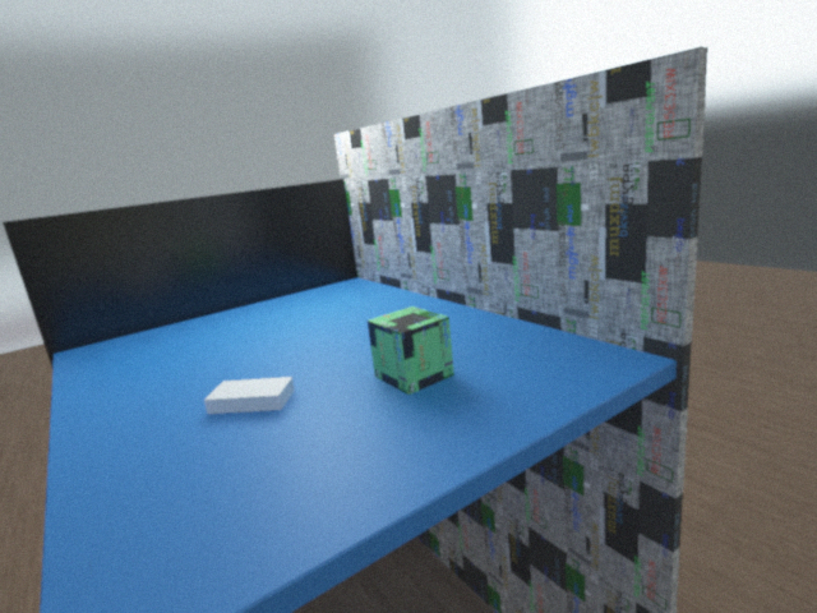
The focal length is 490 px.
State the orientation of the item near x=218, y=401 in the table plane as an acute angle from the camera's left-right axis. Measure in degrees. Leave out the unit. 5
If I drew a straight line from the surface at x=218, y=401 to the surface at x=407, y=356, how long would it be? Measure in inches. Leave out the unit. 11.0
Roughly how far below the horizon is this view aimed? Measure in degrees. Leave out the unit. 16
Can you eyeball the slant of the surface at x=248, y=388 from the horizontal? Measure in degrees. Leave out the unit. 0
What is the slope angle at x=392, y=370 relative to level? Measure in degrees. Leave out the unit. 90
